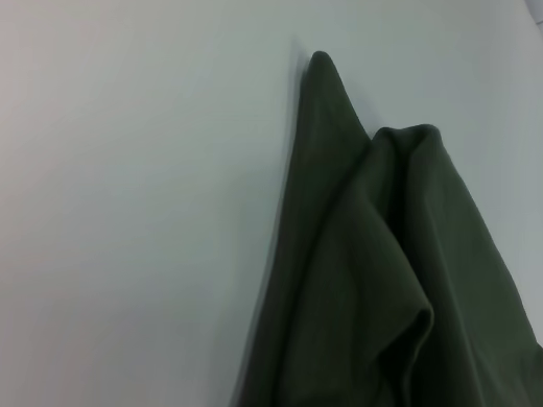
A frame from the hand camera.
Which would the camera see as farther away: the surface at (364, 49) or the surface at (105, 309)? The surface at (364, 49).
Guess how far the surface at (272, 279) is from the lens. 21.8 cm.
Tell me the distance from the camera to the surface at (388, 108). 36.0 cm.
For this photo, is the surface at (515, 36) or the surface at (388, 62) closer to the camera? The surface at (388, 62).
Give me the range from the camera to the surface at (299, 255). 23.1 cm.
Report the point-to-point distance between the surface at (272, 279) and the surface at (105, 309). 7.4 cm.
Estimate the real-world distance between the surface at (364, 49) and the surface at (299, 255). 16.4 cm.
